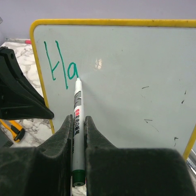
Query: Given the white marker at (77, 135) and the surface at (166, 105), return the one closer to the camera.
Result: Of the two, the white marker at (77, 135) and the surface at (166, 105), the one nearest the camera is the white marker at (77, 135).
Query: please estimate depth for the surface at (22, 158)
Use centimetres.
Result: Along the camera's viewing axis, the surface at (22, 158) is 3.5 centimetres out.
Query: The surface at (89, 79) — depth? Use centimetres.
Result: The camera is separated from the surface at (89, 79) by 20.2 centimetres.
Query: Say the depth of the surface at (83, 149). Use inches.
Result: In this image, the depth of the surface at (83, 149) is roughly 4.1 inches.
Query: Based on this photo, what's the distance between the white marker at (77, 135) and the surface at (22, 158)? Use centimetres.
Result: The real-world distance between the white marker at (77, 135) and the surface at (22, 158) is approximately 8.1 centimetres.
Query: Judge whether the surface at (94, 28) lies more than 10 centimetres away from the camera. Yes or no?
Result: yes
